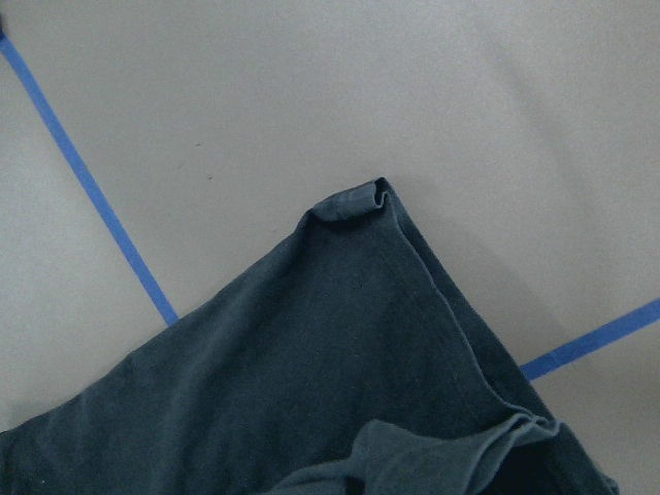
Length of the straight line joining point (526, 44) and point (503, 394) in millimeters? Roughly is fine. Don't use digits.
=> one hundred seventy-six millimetres
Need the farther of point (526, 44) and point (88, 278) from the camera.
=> point (88, 278)
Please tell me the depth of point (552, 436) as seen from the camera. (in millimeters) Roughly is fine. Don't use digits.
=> two hundred thirty-six millimetres
